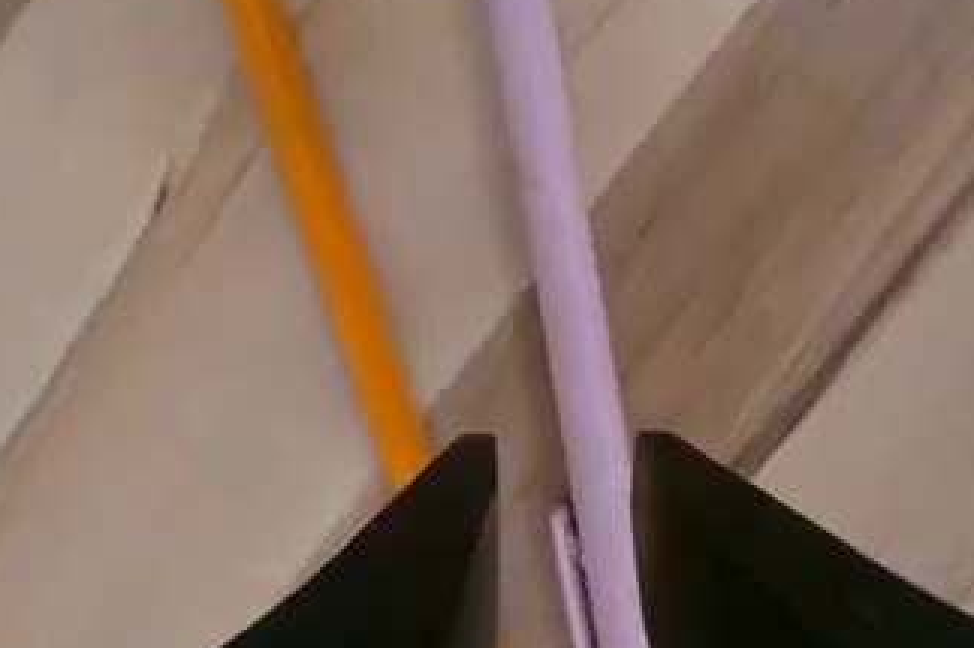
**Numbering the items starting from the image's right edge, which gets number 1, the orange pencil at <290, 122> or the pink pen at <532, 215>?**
the pink pen

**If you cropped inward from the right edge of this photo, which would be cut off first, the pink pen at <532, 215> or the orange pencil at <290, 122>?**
the pink pen

